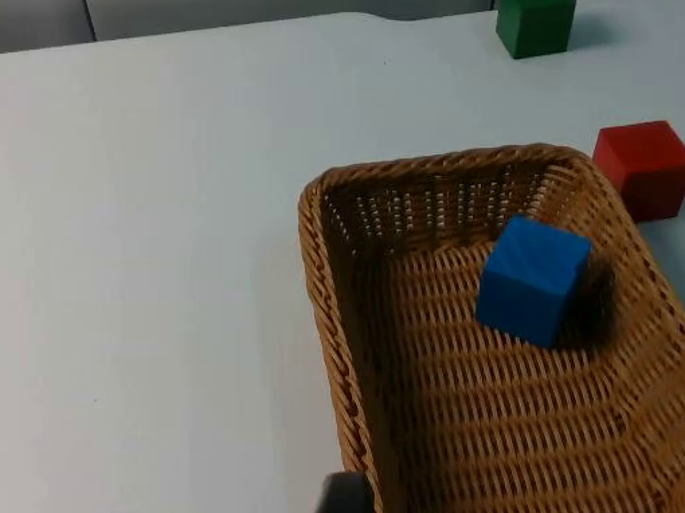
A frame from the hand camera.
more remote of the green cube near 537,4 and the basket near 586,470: the green cube
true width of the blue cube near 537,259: 5.1 cm
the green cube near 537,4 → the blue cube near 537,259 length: 31.7 cm
